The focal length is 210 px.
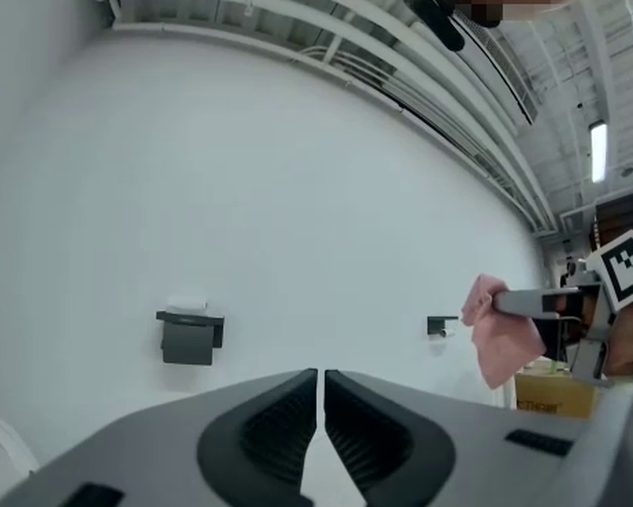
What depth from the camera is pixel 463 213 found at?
4.777 ft

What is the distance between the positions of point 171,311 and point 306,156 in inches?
31.37

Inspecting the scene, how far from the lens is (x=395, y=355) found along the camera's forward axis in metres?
0.827

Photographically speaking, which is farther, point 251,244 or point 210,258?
point 251,244

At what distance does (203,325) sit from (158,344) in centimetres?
19.2

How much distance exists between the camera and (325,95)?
3.582 ft

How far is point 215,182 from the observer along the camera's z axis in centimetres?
69.0

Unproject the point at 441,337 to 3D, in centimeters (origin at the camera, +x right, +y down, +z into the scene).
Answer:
(70.1, 46.0, 99.2)

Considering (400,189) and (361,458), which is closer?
(361,458)

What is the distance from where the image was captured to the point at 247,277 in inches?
25.81

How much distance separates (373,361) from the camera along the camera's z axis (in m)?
0.773

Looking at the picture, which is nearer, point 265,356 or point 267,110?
point 265,356

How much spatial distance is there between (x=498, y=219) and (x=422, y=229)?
1641 millimetres

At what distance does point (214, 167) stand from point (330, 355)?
0.818 metres

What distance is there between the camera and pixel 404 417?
2.21 inches

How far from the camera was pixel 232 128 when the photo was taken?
0.775m

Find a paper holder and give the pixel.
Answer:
[189, 332]

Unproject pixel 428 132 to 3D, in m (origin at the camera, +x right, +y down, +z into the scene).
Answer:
(0.884, -0.984, 1.430)

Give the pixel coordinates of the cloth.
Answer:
[499, 344]
